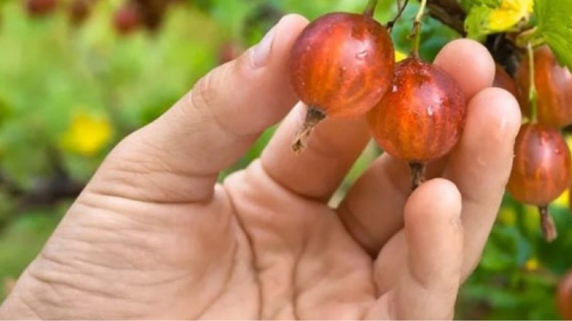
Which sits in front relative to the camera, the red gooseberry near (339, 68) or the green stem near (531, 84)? The red gooseberry
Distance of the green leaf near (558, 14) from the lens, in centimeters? 32.2 cm
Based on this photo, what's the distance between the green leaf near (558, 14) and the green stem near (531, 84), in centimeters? 2.5 cm
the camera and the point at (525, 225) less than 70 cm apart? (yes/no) Yes
